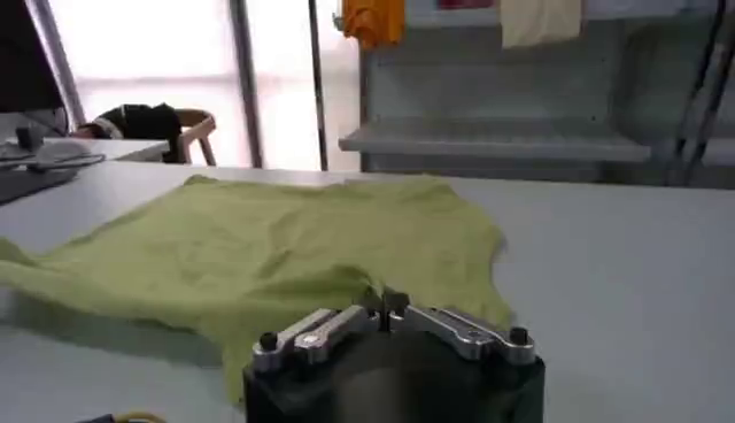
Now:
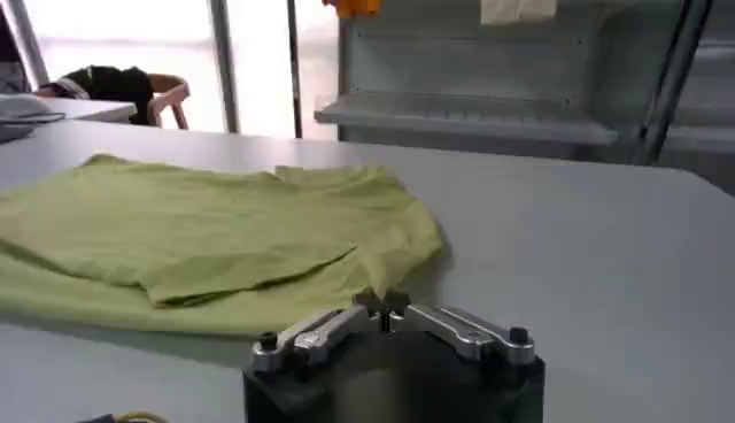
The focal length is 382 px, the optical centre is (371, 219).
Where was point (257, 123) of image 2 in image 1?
[282, 154]
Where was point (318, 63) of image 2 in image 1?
[340, 94]
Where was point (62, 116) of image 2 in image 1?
[102, 158]
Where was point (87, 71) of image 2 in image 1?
[121, 110]
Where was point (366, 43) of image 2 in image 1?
[388, 71]
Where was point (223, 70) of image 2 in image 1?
[247, 103]
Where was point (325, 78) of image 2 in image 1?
[347, 108]
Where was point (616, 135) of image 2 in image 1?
[650, 150]
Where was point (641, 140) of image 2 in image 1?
[678, 155]
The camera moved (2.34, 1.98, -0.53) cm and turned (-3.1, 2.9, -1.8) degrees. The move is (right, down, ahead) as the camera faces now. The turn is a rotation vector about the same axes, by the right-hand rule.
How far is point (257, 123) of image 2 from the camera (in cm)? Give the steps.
Match in image 1: (282, 154)
Lens distortion: small
Corrected for the turn = (282, 154) rotated by (3.1, -2.9, 1.8) degrees = (263, 128)
Disparity in x = 263 - 257 = 6 px, too small to triangulate
Estimated depth ≈ 197.9 cm
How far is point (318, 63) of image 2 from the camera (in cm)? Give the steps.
Match in image 1: (340, 94)
Lens distortion: small
Corrected for the turn = (340, 94) rotated by (3.1, -2.9, 1.8) degrees = (324, 69)
Disparity in x = 324 - 318 = 6 px, too small to triangulate
Estimated depth ≈ 172.5 cm
